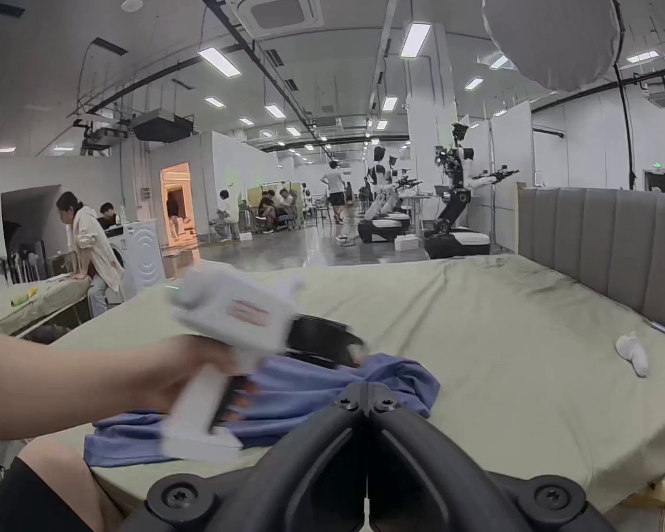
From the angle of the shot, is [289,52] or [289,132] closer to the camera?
[289,52]

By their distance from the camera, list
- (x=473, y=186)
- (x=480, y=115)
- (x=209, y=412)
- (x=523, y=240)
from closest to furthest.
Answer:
1. (x=209, y=412)
2. (x=523, y=240)
3. (x=473, y=186)
4. (x=480, y=115)

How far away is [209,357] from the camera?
0.23 metres

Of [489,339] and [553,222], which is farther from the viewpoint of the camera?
[553,222]

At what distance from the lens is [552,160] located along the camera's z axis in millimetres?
7716

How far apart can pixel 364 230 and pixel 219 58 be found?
3937mm

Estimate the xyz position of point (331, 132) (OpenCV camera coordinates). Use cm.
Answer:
(-13.2, -442.8, 835.7)

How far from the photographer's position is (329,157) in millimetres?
7827

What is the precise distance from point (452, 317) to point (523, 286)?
37.0cm

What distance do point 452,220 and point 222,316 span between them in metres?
2.84

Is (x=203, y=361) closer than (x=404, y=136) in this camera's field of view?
Yes

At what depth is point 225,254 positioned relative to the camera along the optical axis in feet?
15.88

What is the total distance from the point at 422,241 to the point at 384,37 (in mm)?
4483

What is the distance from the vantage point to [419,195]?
3823mm

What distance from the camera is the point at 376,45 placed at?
5.85 m

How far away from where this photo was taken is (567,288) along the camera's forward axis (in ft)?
2.23

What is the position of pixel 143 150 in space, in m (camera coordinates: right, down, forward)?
(-5.794, -3.445, 6.506)

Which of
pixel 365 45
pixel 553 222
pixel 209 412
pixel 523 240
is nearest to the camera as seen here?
pixel 209 412

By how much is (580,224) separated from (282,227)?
706.4cm

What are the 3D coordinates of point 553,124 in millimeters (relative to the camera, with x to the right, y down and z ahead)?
(8101, -5512, 6943)

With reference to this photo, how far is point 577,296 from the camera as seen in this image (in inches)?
24.17

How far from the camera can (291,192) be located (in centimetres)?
735.7

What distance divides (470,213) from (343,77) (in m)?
6.78
